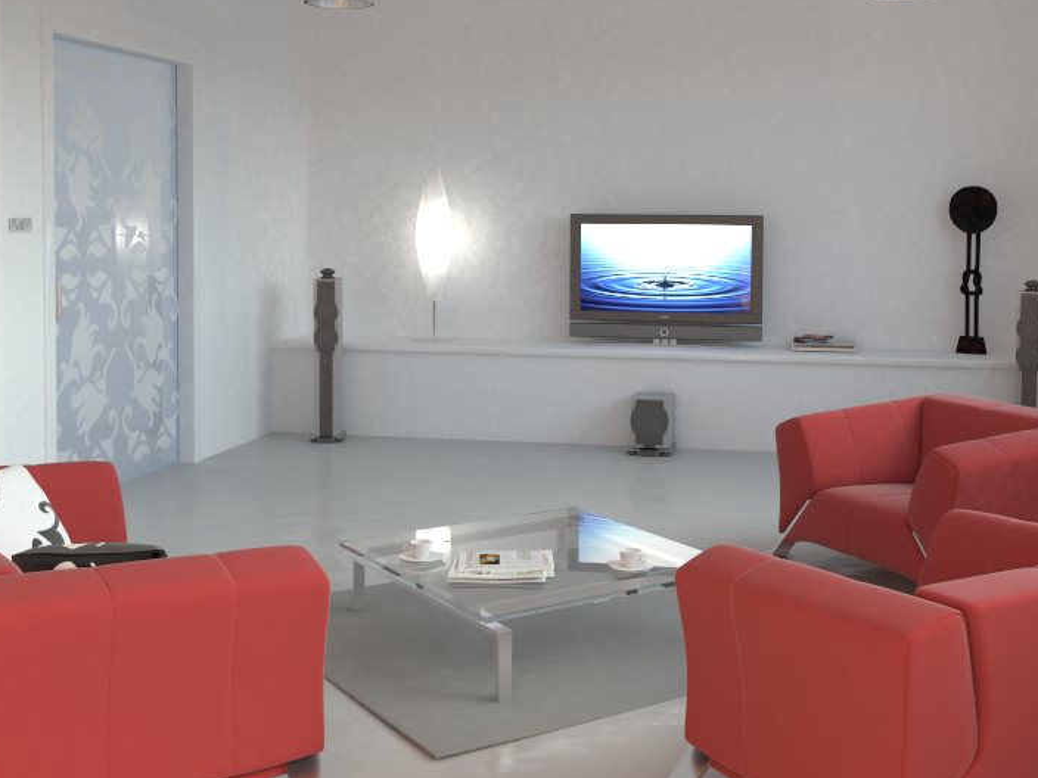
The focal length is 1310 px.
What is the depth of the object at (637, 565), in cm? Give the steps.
Edges: (605, 563), (649, 562)
Physical size: about 16.0 cm
Size in pixels = sqrt((649 - 605)^2 + (563 - 562)^2) = 44 px
Depth = focal length * physical size / size in pixels = 1310 * 16.0 / 44 = 476.4 cm
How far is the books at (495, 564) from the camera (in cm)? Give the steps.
Edges: (450, 568), (555, 568)
Physical size: about 37.8 cm
Size in pixels = 555 - 450 = 105 px
Depth = focal length * physical size / size in pixels = 1310 * 37.8 / 105 = 471.6 cm
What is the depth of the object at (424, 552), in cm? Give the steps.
Edges: (398, 554), (446, 559)
Physical size: about 17.7 cm
Size in pixels = sqrt((446 - 398)^2 + (559 - 554)^2) = 48 px
Depth = focal length * physical size / size in pixels = 1310 * 17.7 / 48 = 483.1 cm
